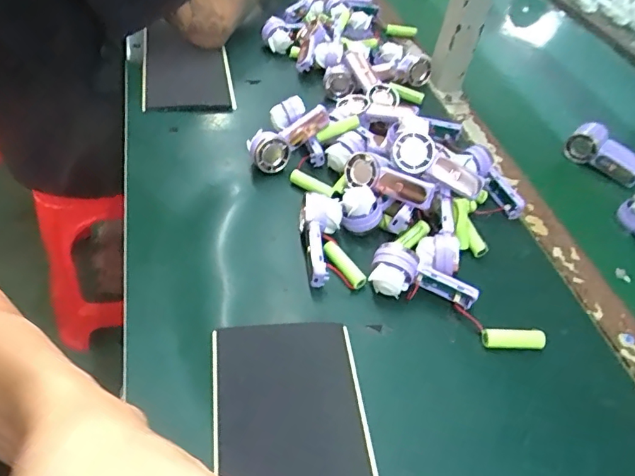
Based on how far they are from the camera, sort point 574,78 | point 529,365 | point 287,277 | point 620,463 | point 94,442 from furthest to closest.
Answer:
point 574,78, point 287,277, point 529,365, point 620,463, point 94,442

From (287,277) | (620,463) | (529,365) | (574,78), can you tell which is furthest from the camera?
(574,78)

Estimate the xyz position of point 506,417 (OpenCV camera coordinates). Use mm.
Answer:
(145, 137, 385)

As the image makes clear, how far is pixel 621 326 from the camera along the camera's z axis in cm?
45.3

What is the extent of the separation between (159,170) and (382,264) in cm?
27.1

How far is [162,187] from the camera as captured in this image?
1.753 ft

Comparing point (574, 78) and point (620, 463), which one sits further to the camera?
point (574, 78)

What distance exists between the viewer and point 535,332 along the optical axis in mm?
427

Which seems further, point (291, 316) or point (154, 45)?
point (154, 45)

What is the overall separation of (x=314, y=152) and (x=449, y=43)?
0.296 metres

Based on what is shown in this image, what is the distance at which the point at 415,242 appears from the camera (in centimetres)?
47.9

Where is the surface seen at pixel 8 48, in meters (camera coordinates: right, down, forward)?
(-0.403, -0.247, 0.656)

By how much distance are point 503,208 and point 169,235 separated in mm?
345

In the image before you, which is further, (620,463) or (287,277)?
(287,277)

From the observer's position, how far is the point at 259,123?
24.02 inches

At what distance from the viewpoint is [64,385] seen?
232 mm

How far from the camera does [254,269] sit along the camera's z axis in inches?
18.08

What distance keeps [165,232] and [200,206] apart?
0.159 feet

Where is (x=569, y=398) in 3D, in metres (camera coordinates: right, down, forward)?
(0.197, 0.126, 0.394)

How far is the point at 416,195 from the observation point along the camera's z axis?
0.486 meters

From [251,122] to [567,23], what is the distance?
2.397ft

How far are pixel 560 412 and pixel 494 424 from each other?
0.052 metres

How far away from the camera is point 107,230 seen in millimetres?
1455
